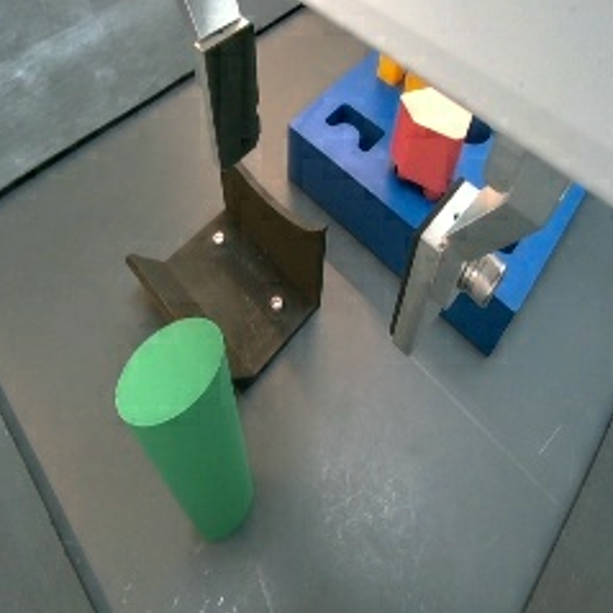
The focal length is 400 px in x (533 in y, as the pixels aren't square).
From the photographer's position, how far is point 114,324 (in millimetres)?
331

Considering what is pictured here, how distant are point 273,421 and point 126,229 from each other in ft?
0.670

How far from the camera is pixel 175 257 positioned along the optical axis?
1.165ft

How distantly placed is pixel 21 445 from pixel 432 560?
296mm

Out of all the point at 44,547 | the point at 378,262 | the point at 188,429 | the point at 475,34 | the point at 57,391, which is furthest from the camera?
the point at 378,262

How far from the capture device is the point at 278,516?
0.271 metres

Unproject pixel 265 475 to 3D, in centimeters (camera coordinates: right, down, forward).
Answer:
(-2.9, 9.0, 28.3)

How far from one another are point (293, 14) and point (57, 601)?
557 millimetres

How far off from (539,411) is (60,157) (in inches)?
19.25

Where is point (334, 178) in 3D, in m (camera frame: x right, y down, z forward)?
(0.025, -0.087, 0.361)

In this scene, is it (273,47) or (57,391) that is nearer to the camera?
(57,391)

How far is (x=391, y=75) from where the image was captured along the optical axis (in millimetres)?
401

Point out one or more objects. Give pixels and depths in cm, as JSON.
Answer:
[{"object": "blue board", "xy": [362, 180], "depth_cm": 34.1}, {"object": "dark fixture", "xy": [232, 283], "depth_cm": 34.3}]

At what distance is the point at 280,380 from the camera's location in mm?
315

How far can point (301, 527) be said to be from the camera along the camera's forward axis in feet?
0.882

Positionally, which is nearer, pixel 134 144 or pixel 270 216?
pixel 270 216

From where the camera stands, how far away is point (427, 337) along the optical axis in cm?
33.5

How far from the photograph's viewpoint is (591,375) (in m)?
0.325
